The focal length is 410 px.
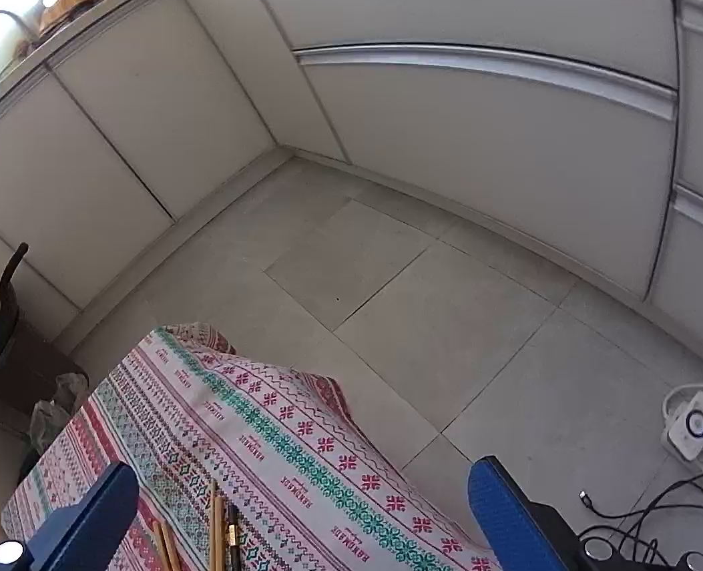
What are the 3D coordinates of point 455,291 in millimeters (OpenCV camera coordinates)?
(192, 8, 743)

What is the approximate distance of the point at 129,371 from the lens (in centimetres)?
50.2

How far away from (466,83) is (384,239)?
0.438 meters

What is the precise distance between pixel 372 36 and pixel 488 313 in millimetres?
501

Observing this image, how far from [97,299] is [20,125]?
0.593m

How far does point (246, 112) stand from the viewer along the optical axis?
1.145 m

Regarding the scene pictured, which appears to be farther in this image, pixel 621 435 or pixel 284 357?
pixel 284 357

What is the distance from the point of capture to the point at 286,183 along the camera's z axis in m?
1.238

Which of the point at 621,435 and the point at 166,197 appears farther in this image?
the point at 166,197

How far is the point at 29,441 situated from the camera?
0.744m

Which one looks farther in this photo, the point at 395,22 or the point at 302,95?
the point at 302,95

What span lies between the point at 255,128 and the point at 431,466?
41.99 inches

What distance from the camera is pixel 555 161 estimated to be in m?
0.493

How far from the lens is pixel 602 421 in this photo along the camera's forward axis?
49.3cm

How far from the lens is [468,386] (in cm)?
61.0

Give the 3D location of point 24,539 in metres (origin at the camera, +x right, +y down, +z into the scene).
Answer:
(-0.465, 0.347, 0.361)

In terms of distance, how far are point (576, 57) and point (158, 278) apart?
118.8 centimetres

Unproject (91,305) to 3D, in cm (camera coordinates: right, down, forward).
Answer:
(-79.0, 3.5, 107.9)

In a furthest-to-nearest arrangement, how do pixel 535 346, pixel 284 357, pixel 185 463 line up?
pixel 284 357
pixel 535 346
pixel 185 463

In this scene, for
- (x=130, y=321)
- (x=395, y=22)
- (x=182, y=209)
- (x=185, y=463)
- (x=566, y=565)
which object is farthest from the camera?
(x=182, y=209)

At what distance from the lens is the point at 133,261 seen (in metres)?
1.124

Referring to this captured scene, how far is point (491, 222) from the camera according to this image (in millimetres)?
757

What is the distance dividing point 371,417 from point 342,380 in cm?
9.5
